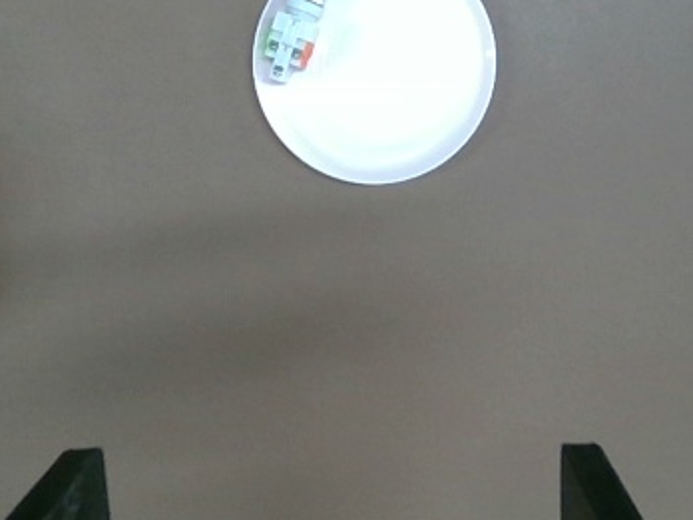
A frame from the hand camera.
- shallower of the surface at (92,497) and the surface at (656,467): the surface at (92,497)
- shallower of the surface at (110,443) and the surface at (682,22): the surface at (682,22)
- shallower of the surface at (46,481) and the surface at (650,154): the surface at (46,481)
